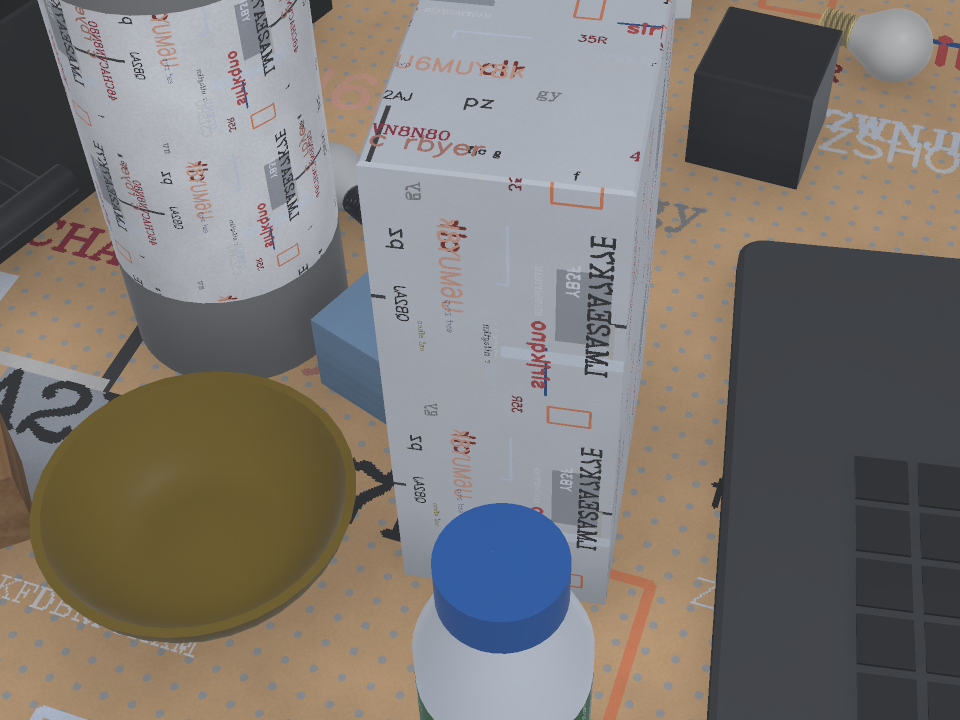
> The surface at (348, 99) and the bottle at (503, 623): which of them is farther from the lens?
the surface at (348, 99)
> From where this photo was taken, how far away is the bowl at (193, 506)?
approx. 44.7 cm
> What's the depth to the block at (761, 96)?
approx. 51.7 cm
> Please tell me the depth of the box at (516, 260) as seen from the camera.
approx. 32.1 cm
